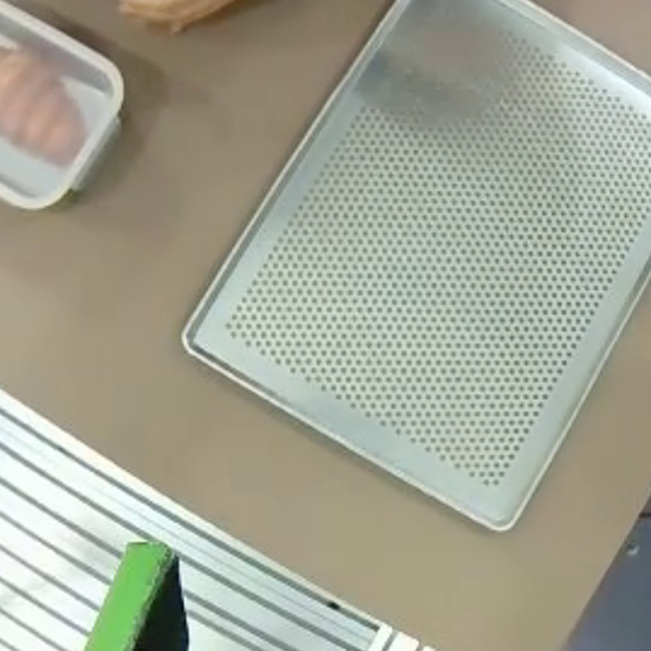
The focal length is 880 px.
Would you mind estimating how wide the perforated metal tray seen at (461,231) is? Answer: 309 mm
